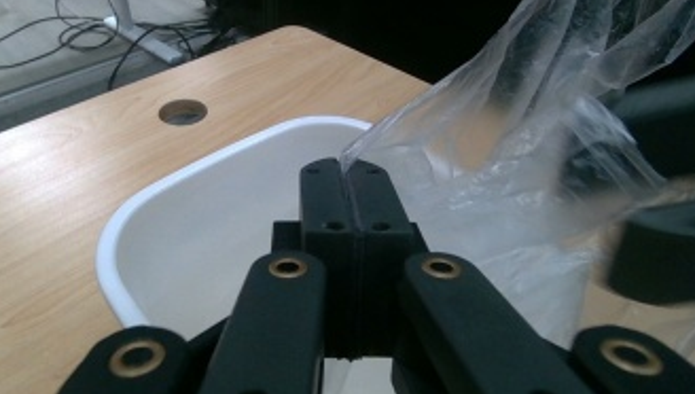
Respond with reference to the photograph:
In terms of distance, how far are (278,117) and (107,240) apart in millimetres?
352

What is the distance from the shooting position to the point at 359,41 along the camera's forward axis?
1424 mm

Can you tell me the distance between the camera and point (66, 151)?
0.398m

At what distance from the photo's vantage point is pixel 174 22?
197.1cm

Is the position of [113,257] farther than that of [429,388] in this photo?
Yes

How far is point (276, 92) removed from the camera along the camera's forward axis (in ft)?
1.675

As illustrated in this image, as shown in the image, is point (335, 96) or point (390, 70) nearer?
point (335, 96)

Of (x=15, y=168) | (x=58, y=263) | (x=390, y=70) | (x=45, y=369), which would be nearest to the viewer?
(x=45, y=369)

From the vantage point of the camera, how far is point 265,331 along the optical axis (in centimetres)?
6.1

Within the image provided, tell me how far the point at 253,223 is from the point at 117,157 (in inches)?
10.43

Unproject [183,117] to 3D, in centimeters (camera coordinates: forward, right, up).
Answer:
(45.7, -16.7, 8.0)

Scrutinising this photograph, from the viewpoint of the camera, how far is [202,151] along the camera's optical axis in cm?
41.9

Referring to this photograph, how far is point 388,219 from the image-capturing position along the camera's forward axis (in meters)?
0.091

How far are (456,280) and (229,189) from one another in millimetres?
124

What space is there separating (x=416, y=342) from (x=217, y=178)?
0.117 m

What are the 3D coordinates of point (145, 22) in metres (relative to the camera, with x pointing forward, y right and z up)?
(1.948, -0.879, 0.758)

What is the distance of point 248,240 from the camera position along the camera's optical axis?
0.200 m

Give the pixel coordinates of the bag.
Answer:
(518, 138)
